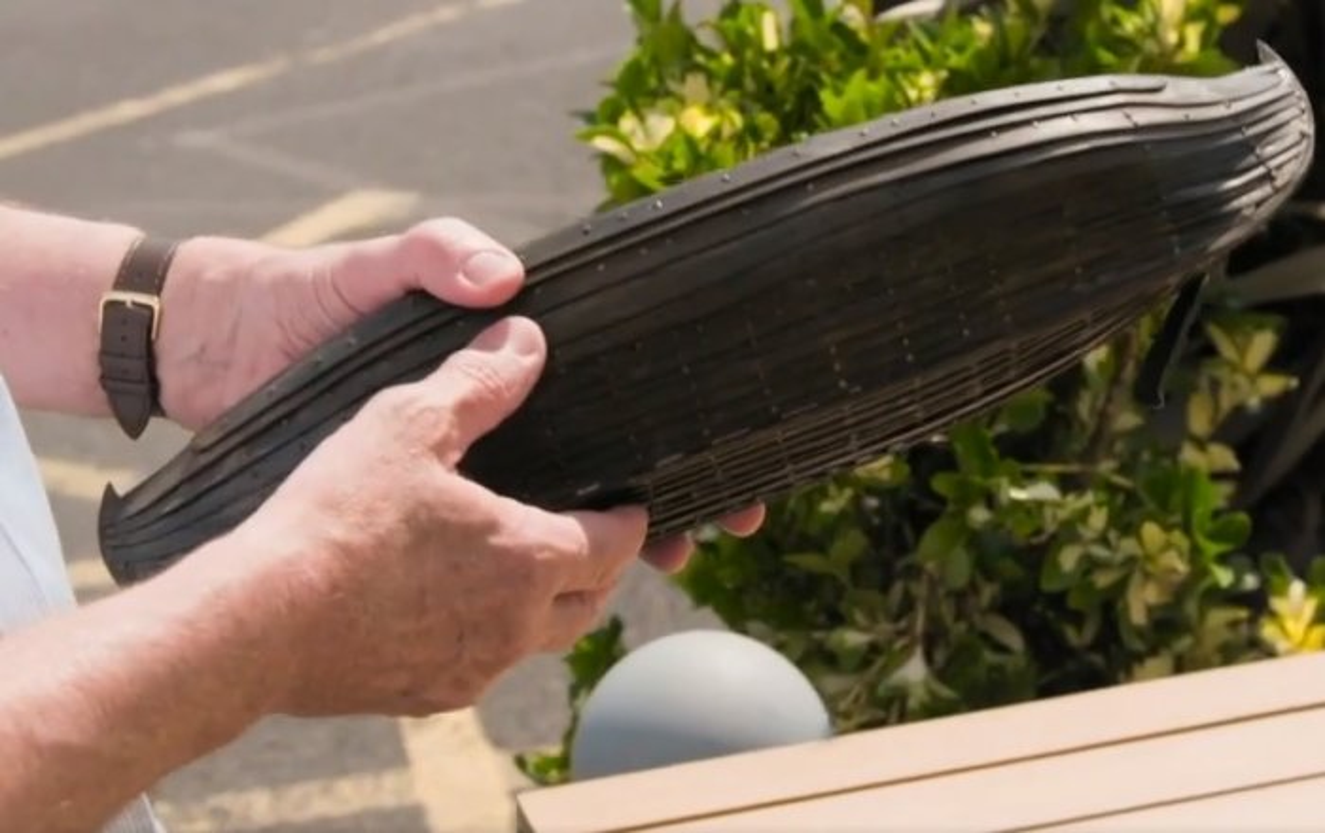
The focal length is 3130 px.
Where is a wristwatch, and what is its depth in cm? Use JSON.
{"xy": [135, 334], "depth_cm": 115.4}
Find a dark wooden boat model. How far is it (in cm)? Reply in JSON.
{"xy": [801, 305], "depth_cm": 99.8}
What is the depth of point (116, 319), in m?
1.154
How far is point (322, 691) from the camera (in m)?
1.020
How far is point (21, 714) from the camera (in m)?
0.928
